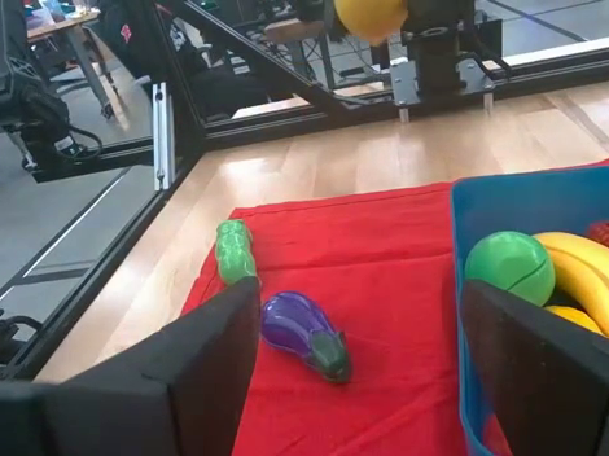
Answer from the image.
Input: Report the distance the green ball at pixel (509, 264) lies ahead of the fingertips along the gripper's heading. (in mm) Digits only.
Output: 112
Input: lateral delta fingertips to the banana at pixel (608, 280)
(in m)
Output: 0.139 to the right
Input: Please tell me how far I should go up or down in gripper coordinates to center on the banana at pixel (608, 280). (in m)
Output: 0.047 down
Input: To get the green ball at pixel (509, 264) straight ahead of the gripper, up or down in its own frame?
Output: down
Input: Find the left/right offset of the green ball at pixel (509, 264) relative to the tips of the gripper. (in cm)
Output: 9.0 to the right
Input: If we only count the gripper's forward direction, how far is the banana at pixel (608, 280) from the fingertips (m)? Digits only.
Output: 0.102
